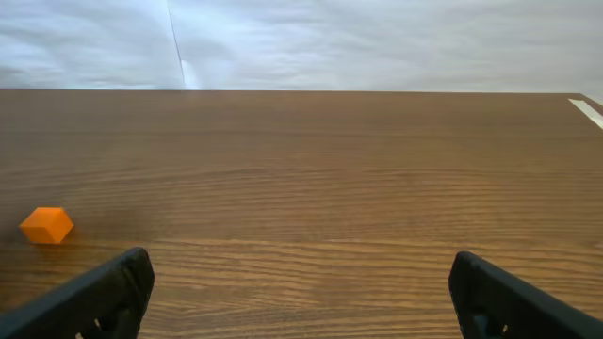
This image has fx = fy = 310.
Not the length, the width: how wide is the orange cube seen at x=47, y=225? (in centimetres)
Around 4.2cm across.
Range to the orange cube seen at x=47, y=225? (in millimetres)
Close to 297mm.
